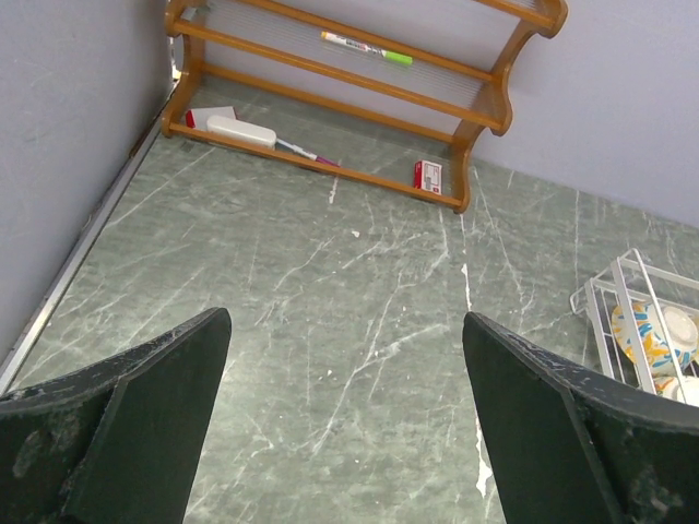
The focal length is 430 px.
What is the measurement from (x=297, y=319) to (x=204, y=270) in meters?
0.132

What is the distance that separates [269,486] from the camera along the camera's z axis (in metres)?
0.423

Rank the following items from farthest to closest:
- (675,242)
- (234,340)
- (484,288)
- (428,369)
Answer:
(675,242), (484,288), (428,369), (234,340)

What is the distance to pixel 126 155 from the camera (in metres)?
0.622

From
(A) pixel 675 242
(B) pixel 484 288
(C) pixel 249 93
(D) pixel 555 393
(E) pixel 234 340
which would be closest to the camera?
(D) pixel 555 393

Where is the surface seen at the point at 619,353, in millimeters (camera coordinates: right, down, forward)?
(416, 135, 649)

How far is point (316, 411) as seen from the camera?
478 millimetres

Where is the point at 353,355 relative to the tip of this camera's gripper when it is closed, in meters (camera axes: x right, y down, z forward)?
(0.005, 0.093, 0.379)

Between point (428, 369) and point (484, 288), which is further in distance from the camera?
point (484, 288)

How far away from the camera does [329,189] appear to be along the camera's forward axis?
0.677 m

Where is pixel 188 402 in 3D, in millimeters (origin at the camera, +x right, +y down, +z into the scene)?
(-43, 37, 115)

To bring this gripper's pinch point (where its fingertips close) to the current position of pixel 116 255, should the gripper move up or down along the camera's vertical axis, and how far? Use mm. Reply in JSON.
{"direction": "up", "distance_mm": 30}

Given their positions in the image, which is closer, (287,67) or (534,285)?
(534,285)

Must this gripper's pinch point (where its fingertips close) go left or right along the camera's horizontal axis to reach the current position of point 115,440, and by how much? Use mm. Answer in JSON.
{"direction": "left", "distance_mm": 46}

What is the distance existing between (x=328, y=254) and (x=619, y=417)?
21.61 inches

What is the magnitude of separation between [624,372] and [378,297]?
0.391 m

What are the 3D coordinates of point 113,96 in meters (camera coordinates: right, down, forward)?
(-0.300, -0.215, 0.540)

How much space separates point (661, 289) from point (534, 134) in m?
0.364

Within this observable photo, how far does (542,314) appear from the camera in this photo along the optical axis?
25.71 inches

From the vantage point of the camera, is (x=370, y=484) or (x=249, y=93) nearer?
(x=370, y=484)

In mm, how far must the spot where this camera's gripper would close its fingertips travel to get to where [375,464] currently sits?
372

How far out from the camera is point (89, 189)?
53.6 centimetres

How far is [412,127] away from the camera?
804mm

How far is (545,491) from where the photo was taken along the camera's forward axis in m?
0.083

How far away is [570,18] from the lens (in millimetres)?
625

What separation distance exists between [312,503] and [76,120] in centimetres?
48.4

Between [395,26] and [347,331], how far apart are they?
0.478 metres
